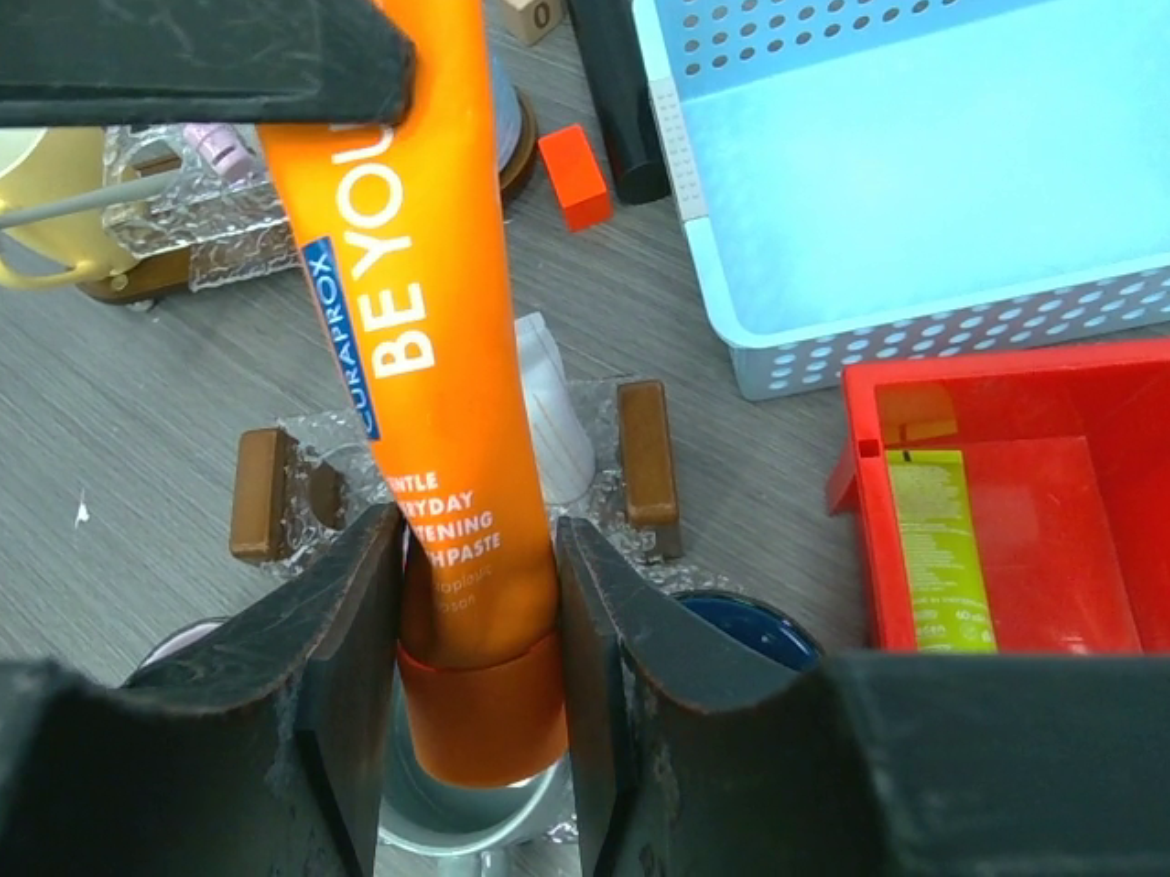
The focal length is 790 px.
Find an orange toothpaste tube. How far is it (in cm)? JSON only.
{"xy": [389, 189], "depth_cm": 11.1}
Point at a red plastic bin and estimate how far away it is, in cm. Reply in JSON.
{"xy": [1095, 436], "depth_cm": 33.0}
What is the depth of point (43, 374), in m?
0.51
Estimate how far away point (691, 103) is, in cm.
45.0
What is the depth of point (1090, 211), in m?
0.37
